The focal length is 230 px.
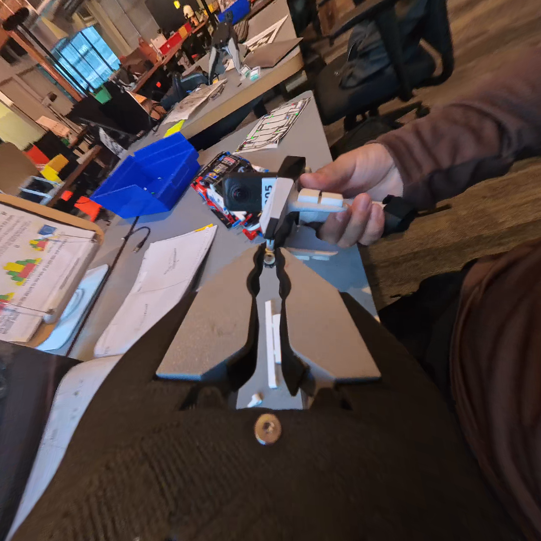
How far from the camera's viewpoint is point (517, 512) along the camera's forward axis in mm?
178

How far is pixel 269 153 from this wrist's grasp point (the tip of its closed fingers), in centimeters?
45.6

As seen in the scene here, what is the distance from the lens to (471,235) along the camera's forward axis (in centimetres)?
88.7

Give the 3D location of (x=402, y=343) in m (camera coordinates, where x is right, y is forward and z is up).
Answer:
(0.182, 0.314, -0.102)

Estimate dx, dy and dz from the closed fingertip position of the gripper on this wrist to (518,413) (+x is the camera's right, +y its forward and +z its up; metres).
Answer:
(0.187, 0.019, -0.123)

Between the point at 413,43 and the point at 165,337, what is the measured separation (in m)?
1.288

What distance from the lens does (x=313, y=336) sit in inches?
2.99

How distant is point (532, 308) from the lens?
0.177 m

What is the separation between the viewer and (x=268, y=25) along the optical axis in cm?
94.4

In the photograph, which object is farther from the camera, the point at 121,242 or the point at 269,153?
the point at 121,242

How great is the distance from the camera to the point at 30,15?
13.857 ft

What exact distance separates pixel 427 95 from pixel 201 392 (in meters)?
2.049

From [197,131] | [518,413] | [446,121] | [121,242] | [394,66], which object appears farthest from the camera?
[394,66]

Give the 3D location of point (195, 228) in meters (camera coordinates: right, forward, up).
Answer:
(-0.169, 0.508, 0.093)

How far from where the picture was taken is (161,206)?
610 millimetres

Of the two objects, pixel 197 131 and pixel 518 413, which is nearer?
pixel 518 413

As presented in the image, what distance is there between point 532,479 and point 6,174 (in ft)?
8.047

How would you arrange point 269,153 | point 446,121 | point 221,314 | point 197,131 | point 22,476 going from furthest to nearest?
point 197,131
point 269,153
point 22,476
point 446,121
point 221,314

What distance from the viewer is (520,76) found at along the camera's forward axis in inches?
8.22

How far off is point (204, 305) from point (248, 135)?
685mm

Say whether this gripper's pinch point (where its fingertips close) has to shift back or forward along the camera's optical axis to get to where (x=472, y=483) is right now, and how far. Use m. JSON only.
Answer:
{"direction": "back", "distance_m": 0.107}

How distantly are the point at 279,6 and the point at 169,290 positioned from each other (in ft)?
4.794

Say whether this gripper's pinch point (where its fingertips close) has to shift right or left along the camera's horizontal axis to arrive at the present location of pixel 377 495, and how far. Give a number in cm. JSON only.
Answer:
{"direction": "right", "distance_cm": 2.0}

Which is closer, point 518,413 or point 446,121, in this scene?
point 518,413

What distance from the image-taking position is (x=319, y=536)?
3.7 centimetres

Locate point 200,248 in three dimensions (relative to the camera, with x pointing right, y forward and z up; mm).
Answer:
(-137, 446, 42)

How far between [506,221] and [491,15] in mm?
1858
